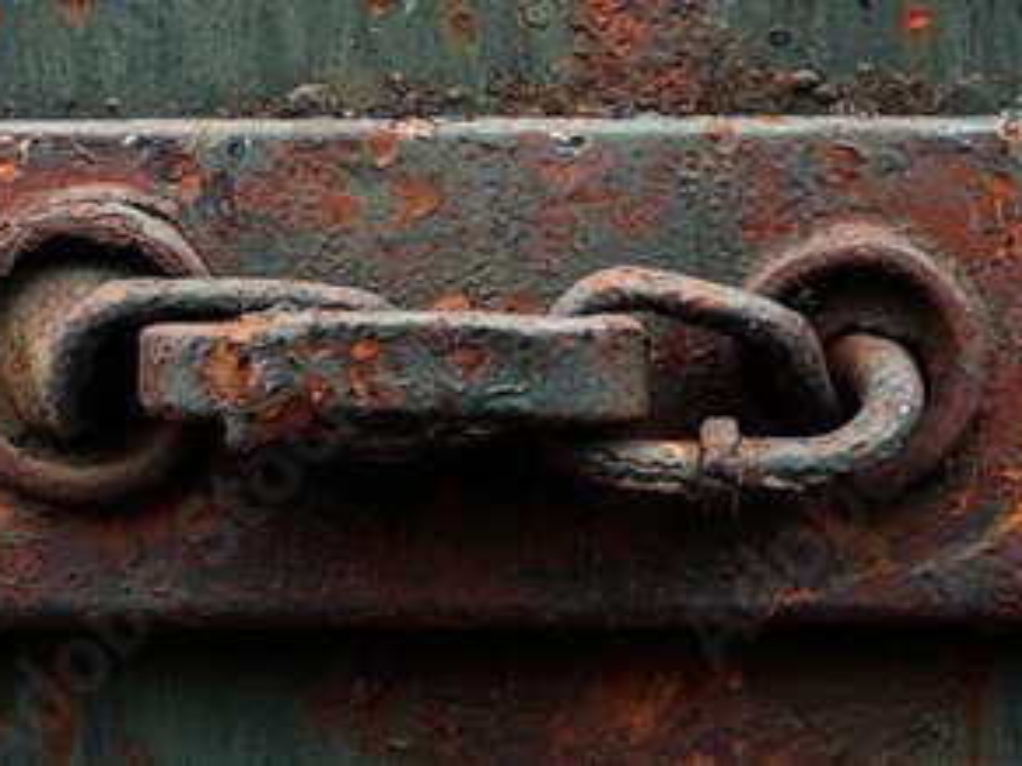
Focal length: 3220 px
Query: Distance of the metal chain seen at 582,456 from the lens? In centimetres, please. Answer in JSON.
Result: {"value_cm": 45.1}
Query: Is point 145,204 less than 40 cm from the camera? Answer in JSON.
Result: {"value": false}
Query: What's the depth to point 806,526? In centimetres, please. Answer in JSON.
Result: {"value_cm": 47.9}
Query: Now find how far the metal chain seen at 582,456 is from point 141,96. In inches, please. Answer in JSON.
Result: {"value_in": 3.8}
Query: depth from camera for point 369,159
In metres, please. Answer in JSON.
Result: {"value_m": 0.481}
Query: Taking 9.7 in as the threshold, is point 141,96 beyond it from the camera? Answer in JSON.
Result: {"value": true}
